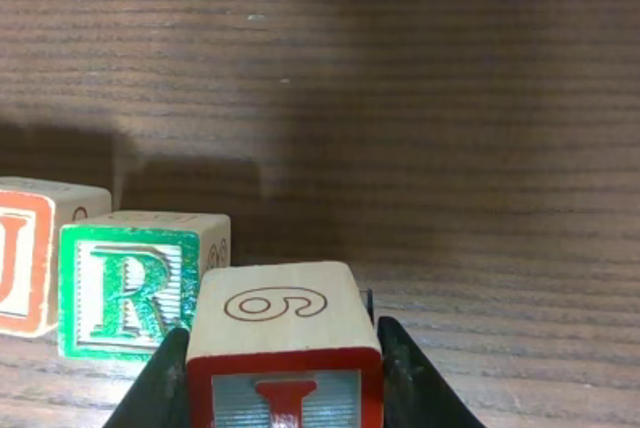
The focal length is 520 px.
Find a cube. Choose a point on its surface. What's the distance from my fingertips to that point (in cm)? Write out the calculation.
Where the fingertips would meet: at (271, 376), depth: about 9.5 cm
Cube: at (286, 380), depth: about 8.0 cm
Forward = object depth - fingertip depth = 8.0 - 9.5 = -1.5 cm
Right of the fingertips: about 0.2 cm
Down from the fingertips: about -0.5 cm
Straight-line distance = sqrt(forward^2 + right^2 + down^2) = sqrt((-1.5)^2 + 0.2^2 + (-0.5)^2) = 1.6 cm
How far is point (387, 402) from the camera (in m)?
0.071
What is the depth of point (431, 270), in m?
0.129
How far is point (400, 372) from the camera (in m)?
0.073
